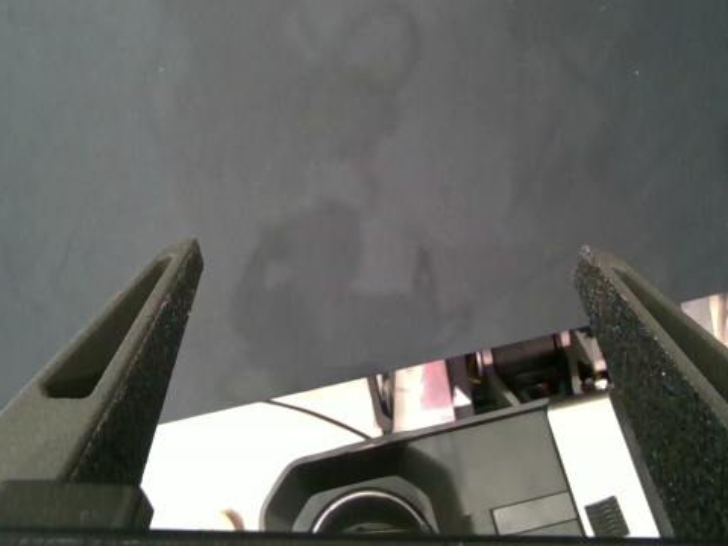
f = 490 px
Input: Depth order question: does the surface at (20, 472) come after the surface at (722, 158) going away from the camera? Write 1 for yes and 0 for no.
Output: 0
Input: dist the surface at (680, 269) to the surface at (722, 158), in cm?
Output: approximately 7.8 centimeters
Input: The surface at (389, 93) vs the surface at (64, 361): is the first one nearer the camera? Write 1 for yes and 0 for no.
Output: 0
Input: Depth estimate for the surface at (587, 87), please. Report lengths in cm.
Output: approximately 31.8 centimeters
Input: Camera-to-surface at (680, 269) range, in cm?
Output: approximately 34.3 centimeters
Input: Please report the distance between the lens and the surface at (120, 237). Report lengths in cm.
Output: approximately 29.6 centimeters
